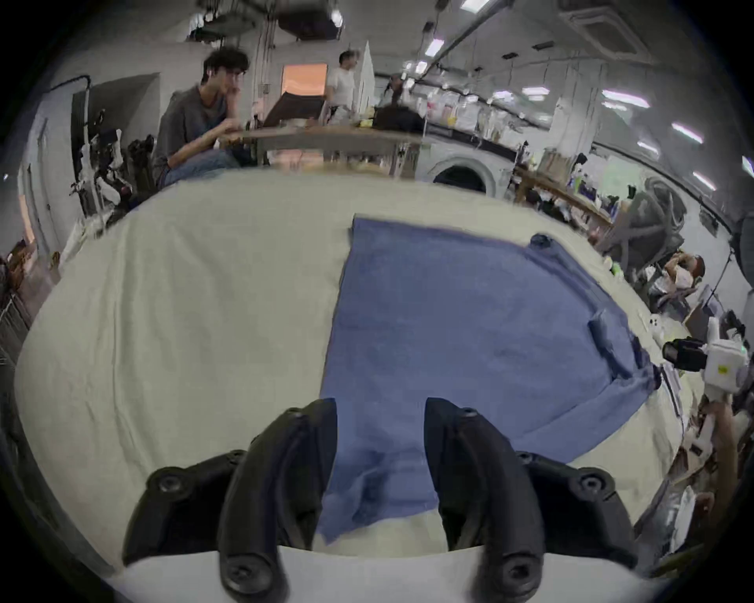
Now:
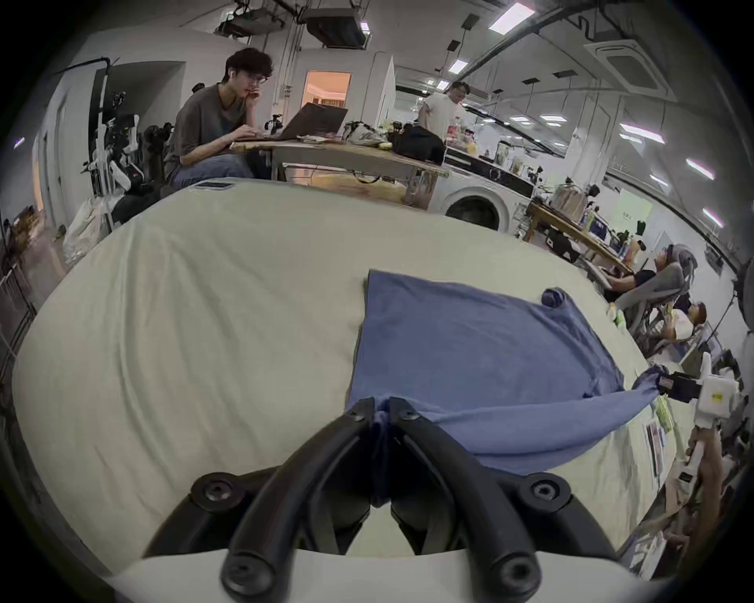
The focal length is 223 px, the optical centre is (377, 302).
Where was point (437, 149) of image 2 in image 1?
[417, 123]
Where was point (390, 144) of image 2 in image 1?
[371, 122]
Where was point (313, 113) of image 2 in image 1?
[292, 103]
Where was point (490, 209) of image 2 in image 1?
[476, 180]
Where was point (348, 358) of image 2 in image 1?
[335, 284]
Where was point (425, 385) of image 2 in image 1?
[415, 303]
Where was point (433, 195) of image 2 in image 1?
[416, 170]
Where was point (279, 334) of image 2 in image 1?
[268, 270]
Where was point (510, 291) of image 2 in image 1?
[498, 237]
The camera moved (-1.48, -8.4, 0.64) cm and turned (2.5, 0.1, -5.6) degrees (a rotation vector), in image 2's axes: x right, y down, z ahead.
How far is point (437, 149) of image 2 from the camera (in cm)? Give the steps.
In image 1: (417, 123)
Lens distortion: too large to triangulate
Depth ≈ 91.1 cm
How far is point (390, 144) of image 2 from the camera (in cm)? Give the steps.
In image 1: (371, 122)
Lens distortion: too large to triangulate
Depth ≈ 97.1 cm
